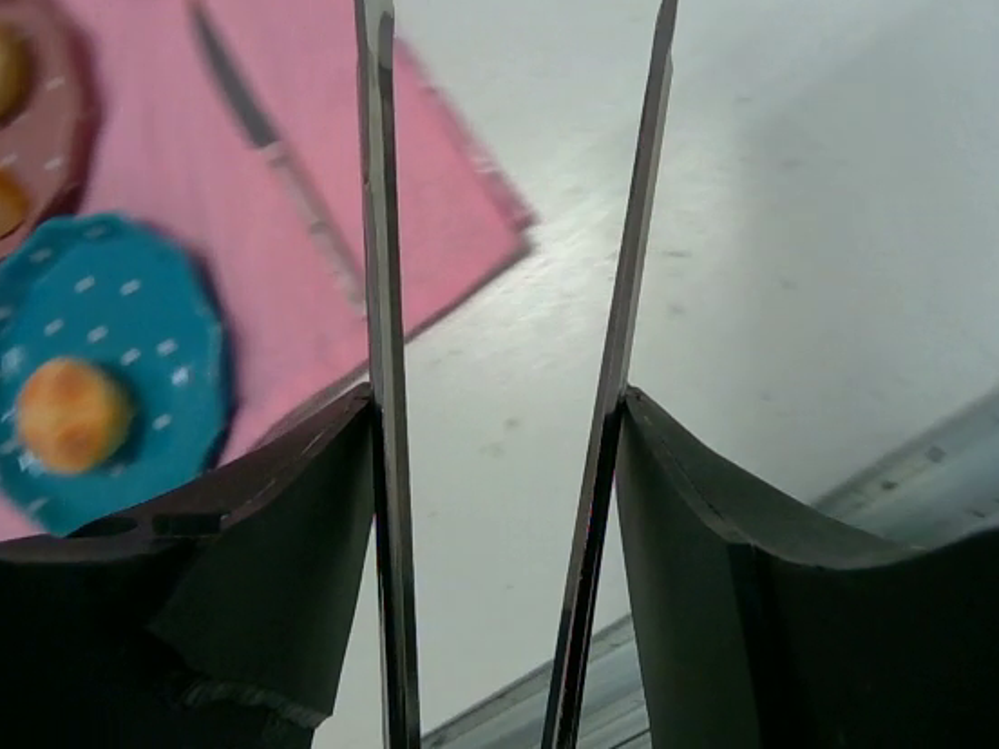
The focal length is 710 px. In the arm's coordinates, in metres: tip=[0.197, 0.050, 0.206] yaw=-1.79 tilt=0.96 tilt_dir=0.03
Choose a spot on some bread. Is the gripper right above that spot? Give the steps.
Bread: pixel (71, 413)
Where the gripper would land: (651, 375)
Offset right in the image ≈ -0.308 m
Offset up in the image ≈ -0.027 m
Image right, in the arm's axes = (cos(yaw), sin(yaw)) = (cos(-1.79), sin(-1.79)) = (-0.217, -0.976)
Image up, in the arm's axes = (-sin(yaw), cos(yaw)) = (0.976, -0.217)
Move = offset right × image right + offset up × image up = -0.308 × (-0.217, -0.976) + (-0.027) × (0.976, -0.217) = (0.040, 0.306) m
Goal = tip + move = (0.197, 0.050) + (0.040, 0.306) = (0.237, 0.356) m
Length of the move = √(0.040² + 0.306²) = 0.309 m
Lined up (within 0.02 m)? 0.309 ≥ 0.02, so no
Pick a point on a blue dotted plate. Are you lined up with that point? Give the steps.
Blue dotted plate: pixel (96, 288)
Where the gripper would land: (651, 375)
Offset right in the image ≈ -0.330 m
Offset up in the image ≈ 0.045 m
Image right, in the arm's axes = (cos(yaw), sin(yaw)) = (cos(-1.79), sin(-1.79)) = (-0.217, -0.976)
Image up, in the arm's axes = (-sin(yaw), cos(yaw)) = (0.976, -0.217)
Move = offset right × image right + offset up × image up = -0.330 × (-0.217, -0.976) + 0.045 × (0.976, -0.217) = (0.116, 0.312) m
Goal = tip + move = (0.197, 0.050) + (0.116, 0.312) = (0.313, 0.362) m
Length of the move = √(0.116² + 0.312²) = 0.333 m
Lined up (within 0.02 m)? 0.333 ≥ 0.02, so no
